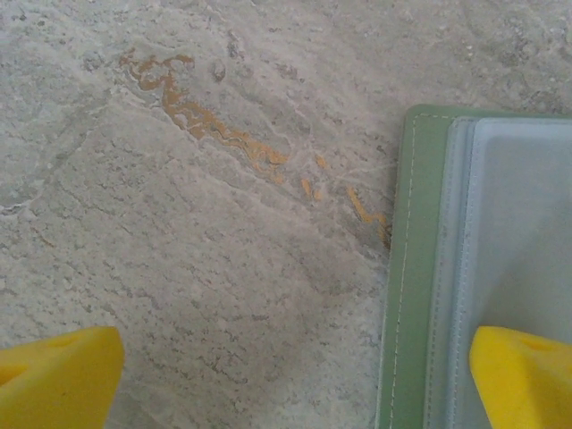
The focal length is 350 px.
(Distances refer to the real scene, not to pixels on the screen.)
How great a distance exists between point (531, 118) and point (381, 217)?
5.1 cm

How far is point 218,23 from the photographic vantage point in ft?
0.400

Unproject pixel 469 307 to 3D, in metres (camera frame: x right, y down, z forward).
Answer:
(0.051, 0.026, 0.098)

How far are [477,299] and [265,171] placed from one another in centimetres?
7.4

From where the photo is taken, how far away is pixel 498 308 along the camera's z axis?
0.318 feet

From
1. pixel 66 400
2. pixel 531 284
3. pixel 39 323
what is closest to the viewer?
pixel 66 400

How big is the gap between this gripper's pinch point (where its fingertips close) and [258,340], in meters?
0.020

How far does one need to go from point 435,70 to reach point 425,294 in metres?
0.070

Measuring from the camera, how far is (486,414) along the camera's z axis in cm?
9.6

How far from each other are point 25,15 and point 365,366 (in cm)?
17.4

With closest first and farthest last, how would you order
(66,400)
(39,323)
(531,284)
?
(66,400) → (531,284) → (39,323)

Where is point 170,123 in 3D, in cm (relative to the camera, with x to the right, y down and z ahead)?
(-4.1, -3.1, 12.0)

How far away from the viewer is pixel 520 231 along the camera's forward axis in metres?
0.097

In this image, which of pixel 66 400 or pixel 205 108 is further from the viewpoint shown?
pixel 205 108

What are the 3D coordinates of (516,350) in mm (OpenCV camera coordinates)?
(49, 29, 75)

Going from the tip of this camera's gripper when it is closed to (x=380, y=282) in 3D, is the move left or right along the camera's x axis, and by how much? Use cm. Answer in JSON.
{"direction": "right", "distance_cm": 2.6}

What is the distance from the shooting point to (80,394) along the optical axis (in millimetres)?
78

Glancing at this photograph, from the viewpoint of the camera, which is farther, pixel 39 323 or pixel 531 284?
pixel 39 323

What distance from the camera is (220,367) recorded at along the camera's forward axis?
109 mm

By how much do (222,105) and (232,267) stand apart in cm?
5.4

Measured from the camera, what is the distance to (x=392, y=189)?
10.9 centimetres

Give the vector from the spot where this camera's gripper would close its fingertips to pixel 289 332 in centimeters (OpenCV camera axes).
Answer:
(-0.2, 0.1, 1.5)

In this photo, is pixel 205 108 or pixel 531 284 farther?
pixel 205 108

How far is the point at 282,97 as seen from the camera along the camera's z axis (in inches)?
4.57

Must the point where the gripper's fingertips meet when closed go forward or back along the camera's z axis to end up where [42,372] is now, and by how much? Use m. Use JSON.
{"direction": "back", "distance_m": 0.026}

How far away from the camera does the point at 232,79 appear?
4.68 inches

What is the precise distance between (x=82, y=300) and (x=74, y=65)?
0.084 m
